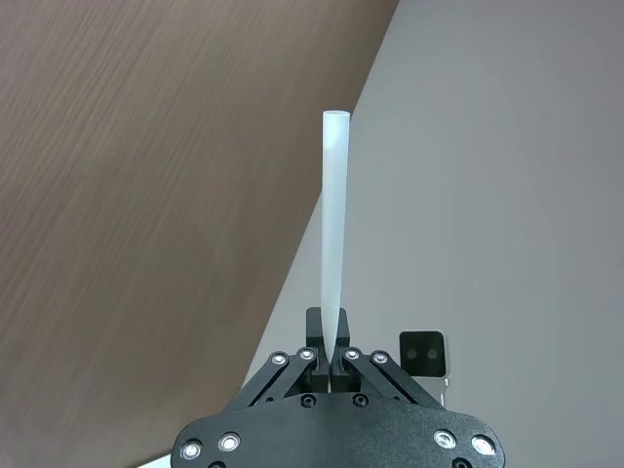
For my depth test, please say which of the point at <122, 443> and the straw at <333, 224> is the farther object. the point at <122, 443>
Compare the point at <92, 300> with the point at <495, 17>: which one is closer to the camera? the point at <92, 300>
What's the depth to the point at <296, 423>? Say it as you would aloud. twelve centimetres
